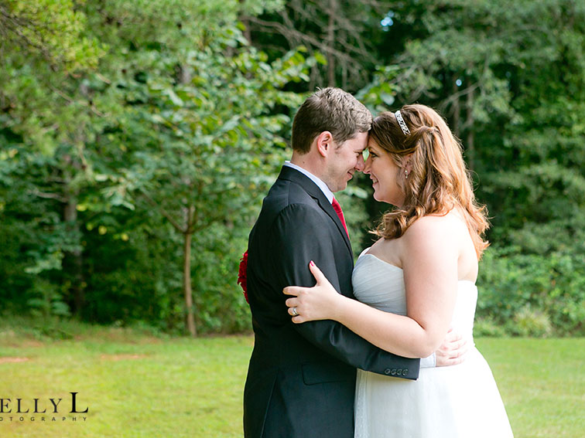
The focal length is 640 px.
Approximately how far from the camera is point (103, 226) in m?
10.3

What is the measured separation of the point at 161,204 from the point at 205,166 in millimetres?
1127

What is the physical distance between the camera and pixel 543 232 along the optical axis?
45.3ft

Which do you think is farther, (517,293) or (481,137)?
(481,137)

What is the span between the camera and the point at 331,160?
2.50 meters

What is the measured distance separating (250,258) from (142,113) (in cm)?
665

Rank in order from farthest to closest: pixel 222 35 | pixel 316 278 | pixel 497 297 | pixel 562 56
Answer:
pixel 562 56, pixel 497 297, pixel 222 35, pixel 316 278

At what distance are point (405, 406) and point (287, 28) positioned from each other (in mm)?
12626

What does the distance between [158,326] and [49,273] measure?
10.1 ft

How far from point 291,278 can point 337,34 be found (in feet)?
48.0

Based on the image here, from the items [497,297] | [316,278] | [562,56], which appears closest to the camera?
[316,278]

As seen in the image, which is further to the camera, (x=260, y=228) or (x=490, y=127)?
(x=490, y=127)

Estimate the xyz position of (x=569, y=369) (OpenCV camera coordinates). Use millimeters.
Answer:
(3312, 1807, 7672)

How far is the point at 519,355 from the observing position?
28.0 ft

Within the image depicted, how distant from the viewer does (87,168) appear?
852 centimetres

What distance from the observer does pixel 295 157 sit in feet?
8.35

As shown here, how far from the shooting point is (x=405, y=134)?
2.50 meters

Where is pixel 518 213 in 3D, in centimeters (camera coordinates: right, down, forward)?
(548, -13, 1555)

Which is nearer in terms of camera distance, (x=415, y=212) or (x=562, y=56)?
(x=415, y=212)

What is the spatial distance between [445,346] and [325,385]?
19.2 inches

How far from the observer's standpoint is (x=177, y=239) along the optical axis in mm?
10388

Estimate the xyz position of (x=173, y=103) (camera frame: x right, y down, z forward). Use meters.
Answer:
(-1.48, -1.44, 7.98)

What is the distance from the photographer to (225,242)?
10374mm
